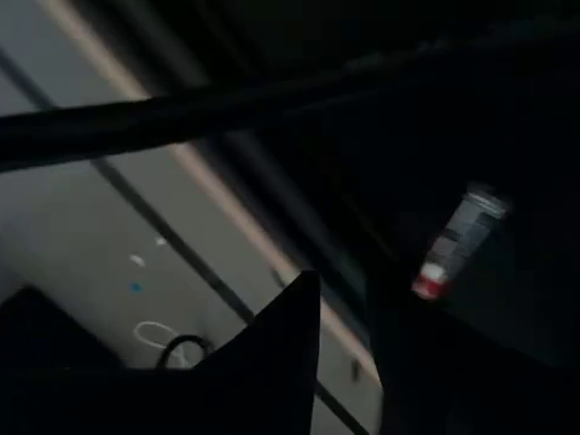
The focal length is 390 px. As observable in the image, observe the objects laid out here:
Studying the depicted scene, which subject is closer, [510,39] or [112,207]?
[510,39]

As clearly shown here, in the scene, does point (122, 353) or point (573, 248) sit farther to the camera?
point (122, 353)

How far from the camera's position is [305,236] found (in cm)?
11.7

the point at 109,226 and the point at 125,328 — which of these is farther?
the point at 125,328

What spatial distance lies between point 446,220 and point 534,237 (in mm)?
24

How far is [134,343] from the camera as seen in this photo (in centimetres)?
186.5

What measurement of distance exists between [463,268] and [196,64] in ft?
0.307

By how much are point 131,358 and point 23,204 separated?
869 mm

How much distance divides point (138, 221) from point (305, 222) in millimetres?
1416

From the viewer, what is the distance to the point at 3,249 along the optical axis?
5.955ft

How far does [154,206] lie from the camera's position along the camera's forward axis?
1354 mm

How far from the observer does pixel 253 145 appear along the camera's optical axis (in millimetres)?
106

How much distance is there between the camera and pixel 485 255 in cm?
11.0

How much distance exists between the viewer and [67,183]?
1452 mm

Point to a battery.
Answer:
(456, 237)

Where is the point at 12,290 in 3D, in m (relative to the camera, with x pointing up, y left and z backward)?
(-0.362, 1.371, -1.968)

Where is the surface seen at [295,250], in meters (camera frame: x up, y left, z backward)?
(-0.010, -0.002, -0.118)

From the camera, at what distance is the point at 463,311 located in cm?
12.3
